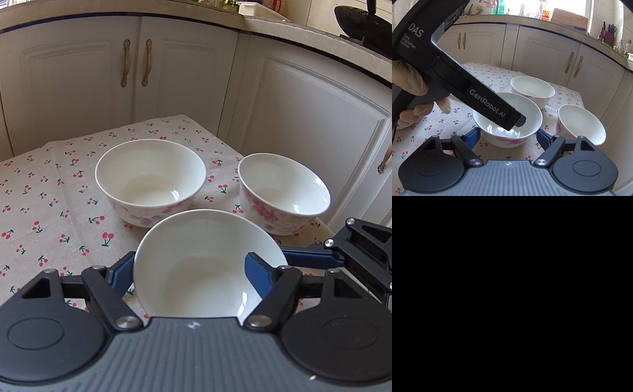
When the spot at (x=559, y=118) and the spot at (x=553, y=24) are compared by distance to the camera, the closer is the spot at (x=559, y=118).
From the spot at (x=522, y=82) to the spot at (x=553, y=24) it is 17.2 inches.
In the depth comparison of the spot at (x=522, y=82) and the spot at (x=476, y=149), the closer one is the spot at (x=476, y=149).
The straight-line distance between the spot at (x=559, y=118) and the spot at (x=420, y=91) is 7.5 inches.
Of the spot at (x=420, y=91) and the spot at (x=499, y=78), the lower depth value goes to the spot at (x=420, y=91).
The distance from the spot at (x=580, y=157) to the spot at (x=476, y=149) is 6.0 inches.
